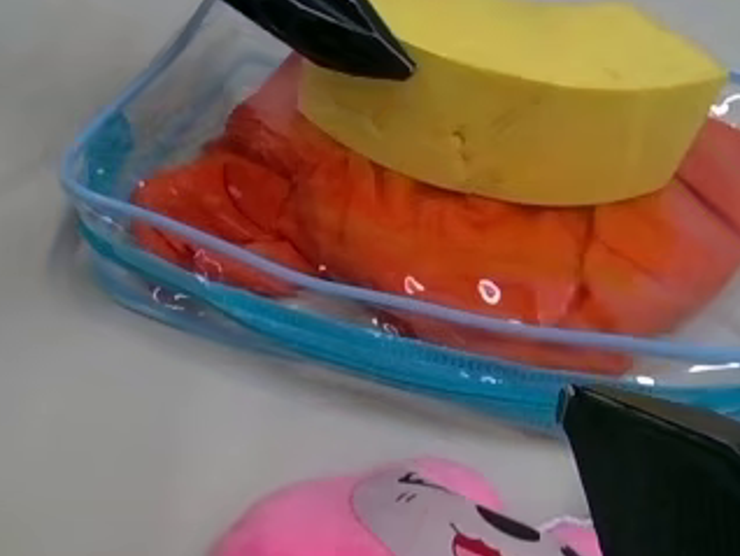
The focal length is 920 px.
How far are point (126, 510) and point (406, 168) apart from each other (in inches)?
5.66

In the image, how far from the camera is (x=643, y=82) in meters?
0.295

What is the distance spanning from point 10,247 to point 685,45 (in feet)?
0.793

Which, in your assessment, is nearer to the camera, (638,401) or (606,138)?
(638,401)

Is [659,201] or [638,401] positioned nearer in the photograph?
[638,401]

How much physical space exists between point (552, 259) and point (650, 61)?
0.066 m

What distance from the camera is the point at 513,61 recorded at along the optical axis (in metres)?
0.291

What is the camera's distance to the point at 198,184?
32.3 centimetres

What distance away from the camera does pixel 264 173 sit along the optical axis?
0.325 meters

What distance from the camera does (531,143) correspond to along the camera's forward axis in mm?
299

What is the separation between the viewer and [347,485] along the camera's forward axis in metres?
0.202

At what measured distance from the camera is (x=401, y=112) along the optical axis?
0.303 m

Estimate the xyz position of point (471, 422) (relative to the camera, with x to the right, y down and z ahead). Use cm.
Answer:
(2.9, 4.3, 28.2)

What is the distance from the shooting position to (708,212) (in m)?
0.333

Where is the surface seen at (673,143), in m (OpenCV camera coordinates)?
(0.094, -0.042, 0.316)

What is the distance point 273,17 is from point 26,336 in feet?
0.431

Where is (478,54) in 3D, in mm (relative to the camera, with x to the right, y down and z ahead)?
(31, -66, 290)

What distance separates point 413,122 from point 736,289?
12.8cm

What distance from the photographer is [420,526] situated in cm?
18.7

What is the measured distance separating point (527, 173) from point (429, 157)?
0.101ft

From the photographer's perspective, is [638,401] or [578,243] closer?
[638,401]
